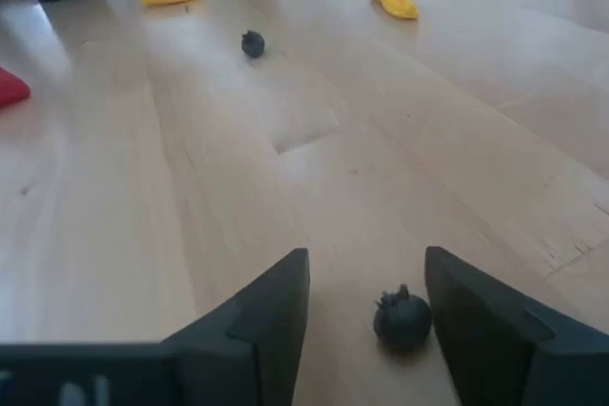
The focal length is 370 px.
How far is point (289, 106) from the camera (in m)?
0.18
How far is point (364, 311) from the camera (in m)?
0.10
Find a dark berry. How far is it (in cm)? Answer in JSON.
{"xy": [403, 319], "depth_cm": 9.0}
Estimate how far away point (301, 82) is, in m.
0.20
